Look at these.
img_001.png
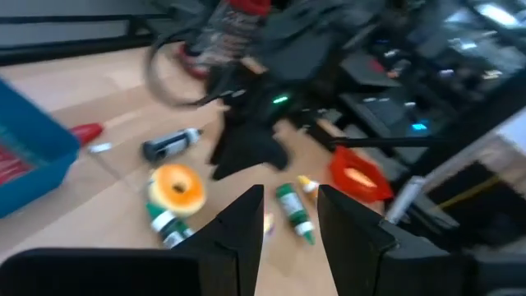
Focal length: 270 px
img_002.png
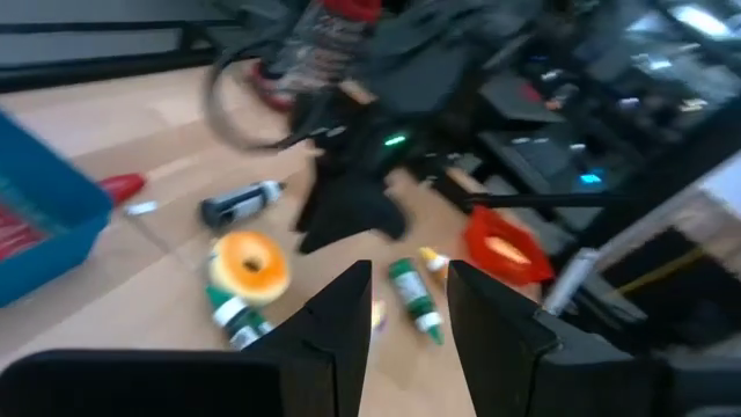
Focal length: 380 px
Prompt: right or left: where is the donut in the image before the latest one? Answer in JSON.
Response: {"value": "left"}

